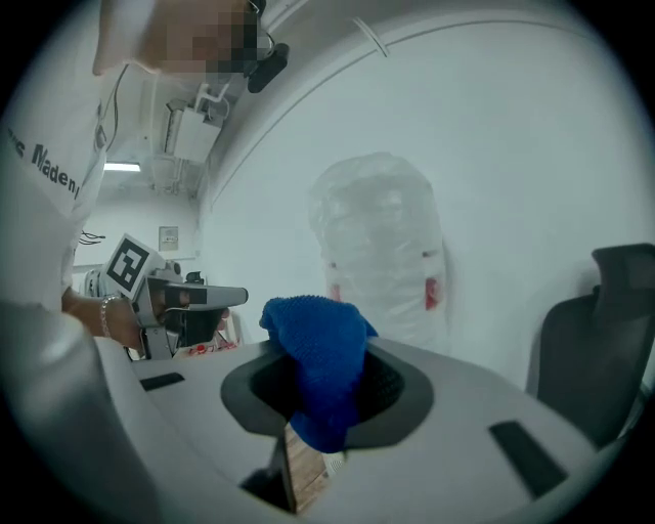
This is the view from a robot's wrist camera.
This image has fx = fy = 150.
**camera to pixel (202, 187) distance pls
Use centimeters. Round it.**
242 cm

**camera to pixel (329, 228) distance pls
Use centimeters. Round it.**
28 cm

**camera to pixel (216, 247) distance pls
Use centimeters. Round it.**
175 cm

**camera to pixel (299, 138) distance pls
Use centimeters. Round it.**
69 cm

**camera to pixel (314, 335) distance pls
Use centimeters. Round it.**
7 cm

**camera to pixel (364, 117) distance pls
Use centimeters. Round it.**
47 cm

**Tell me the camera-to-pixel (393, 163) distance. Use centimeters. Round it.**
23 cm

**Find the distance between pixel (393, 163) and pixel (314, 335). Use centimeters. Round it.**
28 cm

